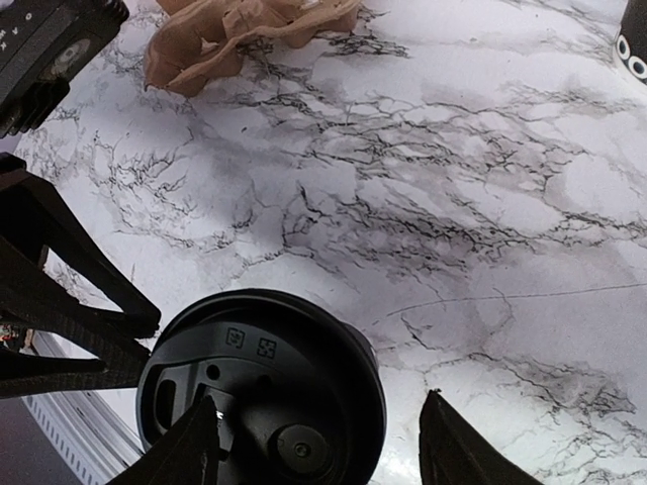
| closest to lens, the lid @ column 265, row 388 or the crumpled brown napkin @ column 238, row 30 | The lid |
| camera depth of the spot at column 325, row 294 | 22.3cm |
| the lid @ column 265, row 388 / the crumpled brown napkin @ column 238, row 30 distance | 26.8cm |
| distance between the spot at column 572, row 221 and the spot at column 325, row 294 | 17.2cm |
